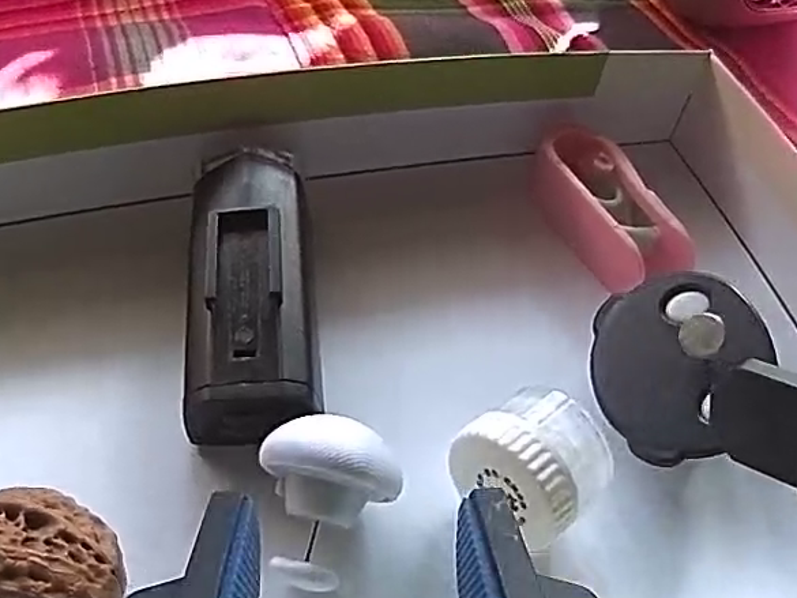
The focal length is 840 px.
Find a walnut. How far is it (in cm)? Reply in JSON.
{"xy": [32, 571], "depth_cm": 11.7}
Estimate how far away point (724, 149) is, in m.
0.221
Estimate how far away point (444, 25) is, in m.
0.270
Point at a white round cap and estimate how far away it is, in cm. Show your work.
Position in the image: (335, 467)
Edges: (282, 495), (380, 436)
Size in the image = √((380 - 282)² + (495 - 436)²) = 114 px
Physical size ≈ 2.0 cm
Distance = focal length · physical size / size in the image = 840 · 2.0 / 114 = 14.7 cm
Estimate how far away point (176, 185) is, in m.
0.201
